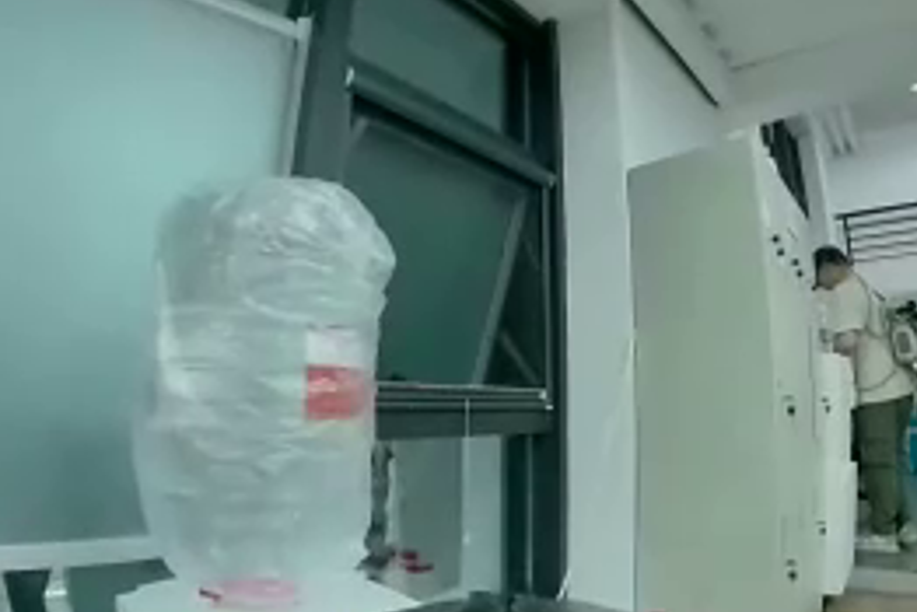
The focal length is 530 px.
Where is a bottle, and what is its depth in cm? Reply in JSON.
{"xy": [271, 382], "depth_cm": 49.9}
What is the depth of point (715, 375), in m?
1.418
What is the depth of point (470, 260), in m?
1.710
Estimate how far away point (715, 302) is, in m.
1.446
